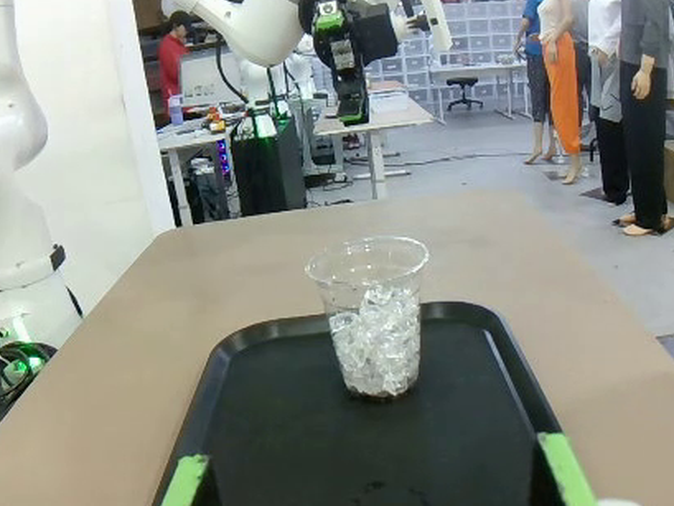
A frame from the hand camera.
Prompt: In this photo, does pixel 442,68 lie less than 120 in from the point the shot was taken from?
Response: No.

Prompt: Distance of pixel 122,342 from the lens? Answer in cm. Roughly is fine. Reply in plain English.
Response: In camera coordinates, pixel 122,342 has a depth of 60 cm.

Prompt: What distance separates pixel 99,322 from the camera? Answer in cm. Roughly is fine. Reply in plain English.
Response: Pixel 99,322 is at a depth of 66 cm.

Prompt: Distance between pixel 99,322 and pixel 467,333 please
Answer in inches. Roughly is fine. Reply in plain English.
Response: From pixel 99,322 to pixel 467,333 it is 17 in.

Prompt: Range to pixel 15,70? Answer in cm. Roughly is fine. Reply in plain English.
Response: The estimated depth of pixel 15,70 from the camera is 74 cm.

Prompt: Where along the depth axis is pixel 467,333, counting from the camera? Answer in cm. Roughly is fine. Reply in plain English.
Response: Measured from the camera, pixel 467,333 is 50 cm away.

